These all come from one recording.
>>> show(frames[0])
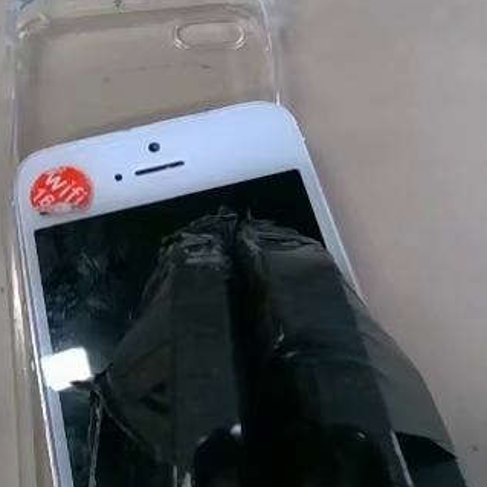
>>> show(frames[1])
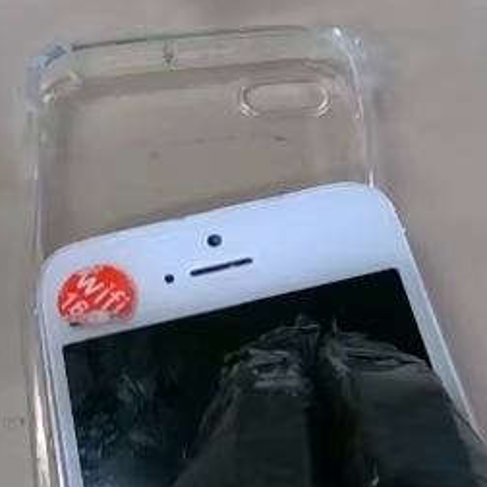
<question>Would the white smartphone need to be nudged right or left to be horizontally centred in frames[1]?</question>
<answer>right</answer>
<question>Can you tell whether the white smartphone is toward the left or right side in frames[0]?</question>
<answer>left</answer>
